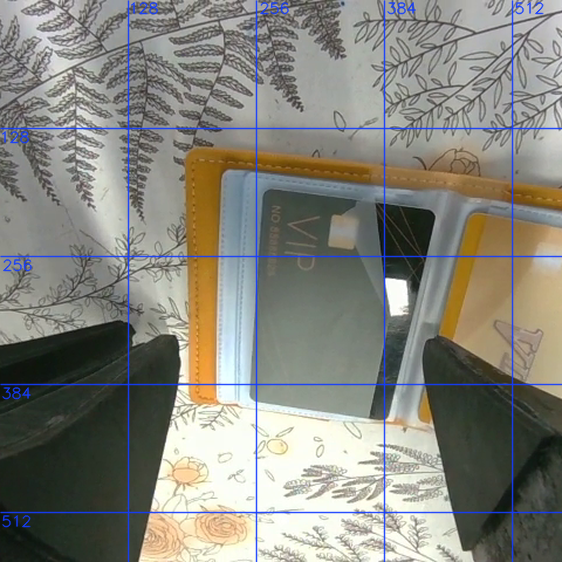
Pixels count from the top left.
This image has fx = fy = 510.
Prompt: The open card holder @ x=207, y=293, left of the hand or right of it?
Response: left

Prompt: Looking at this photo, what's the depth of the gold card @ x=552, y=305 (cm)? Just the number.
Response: 16.0

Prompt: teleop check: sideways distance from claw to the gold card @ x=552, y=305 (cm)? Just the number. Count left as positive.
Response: -8.0

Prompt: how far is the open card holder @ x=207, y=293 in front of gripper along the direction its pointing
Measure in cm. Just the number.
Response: 3.2

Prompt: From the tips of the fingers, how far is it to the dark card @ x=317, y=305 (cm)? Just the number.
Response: 2.8

